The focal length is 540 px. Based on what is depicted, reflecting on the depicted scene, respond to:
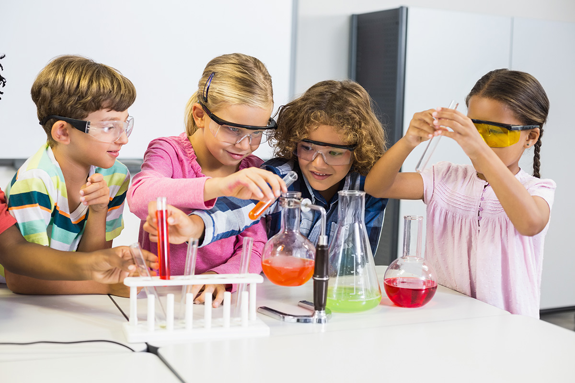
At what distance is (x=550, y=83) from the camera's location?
11.9ft

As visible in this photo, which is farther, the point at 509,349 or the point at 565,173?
the point at 565,173

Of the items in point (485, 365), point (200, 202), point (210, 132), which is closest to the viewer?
point (485, 365)

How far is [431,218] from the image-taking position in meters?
1.73

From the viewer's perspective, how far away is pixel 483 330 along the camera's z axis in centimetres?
119

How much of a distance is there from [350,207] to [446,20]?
247 cm

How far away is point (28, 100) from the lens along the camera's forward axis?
2738 millimetres

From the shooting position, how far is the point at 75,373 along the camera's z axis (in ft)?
2.96

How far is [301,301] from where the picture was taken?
1.33 metres

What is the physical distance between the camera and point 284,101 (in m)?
3.41

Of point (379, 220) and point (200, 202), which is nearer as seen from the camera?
point (200, 202)

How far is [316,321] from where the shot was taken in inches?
47.0

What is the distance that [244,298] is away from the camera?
1.12 meters

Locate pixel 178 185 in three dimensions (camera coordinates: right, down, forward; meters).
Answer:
(-0.26, -0.01, 1.27)

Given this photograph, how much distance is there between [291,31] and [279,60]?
0.66ft

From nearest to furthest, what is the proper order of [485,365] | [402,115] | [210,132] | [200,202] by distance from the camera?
[485,365], [200,202], [210,132], [402,115]

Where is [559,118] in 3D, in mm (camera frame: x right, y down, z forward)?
(1828, -491, 3650)

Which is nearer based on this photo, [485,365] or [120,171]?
[485,365]

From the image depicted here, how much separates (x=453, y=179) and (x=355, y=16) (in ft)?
7.18

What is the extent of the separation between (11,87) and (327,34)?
76.1 inches

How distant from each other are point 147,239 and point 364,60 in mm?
2321

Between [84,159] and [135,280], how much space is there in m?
0.55

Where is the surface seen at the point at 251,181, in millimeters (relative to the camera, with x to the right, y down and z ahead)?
(-76, -21, 1140)
